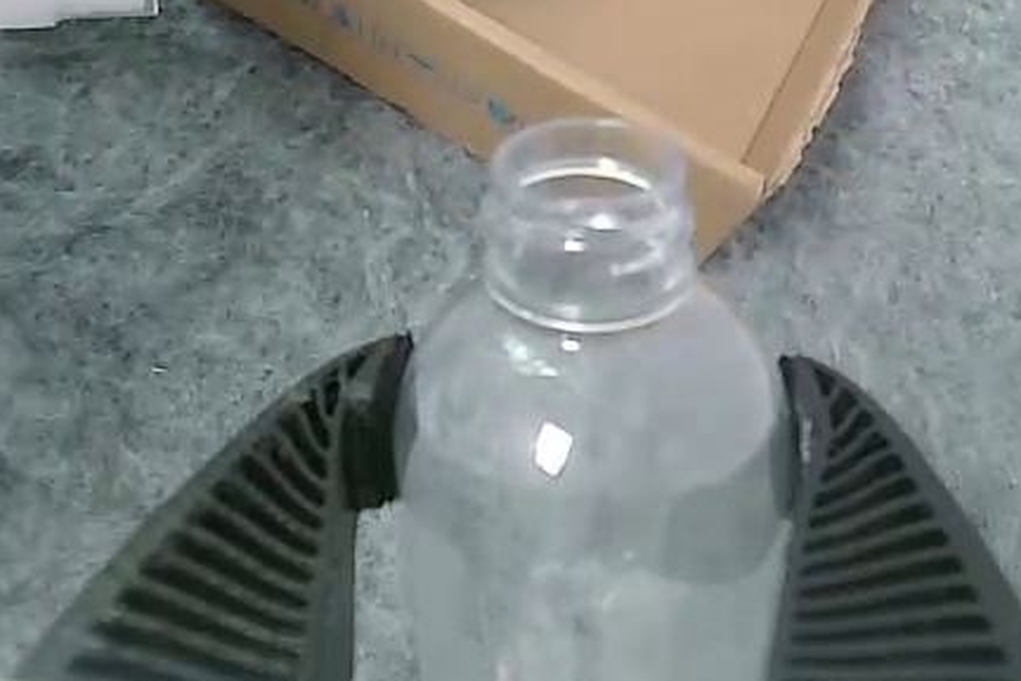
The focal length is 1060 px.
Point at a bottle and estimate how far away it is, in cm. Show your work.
Pixel: (596, 436)
Endpoints: (395, 446), (792, 446)
Span in the image = 792 - 395 = 397 px
Actual span ≈ 4.5 cm
Distance = focal length × actual span / span in the image = 1060 × 4.5 / 397 = 12.0 cm
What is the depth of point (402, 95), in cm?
27.9
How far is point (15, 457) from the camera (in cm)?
22.8
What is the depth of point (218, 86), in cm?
28.1
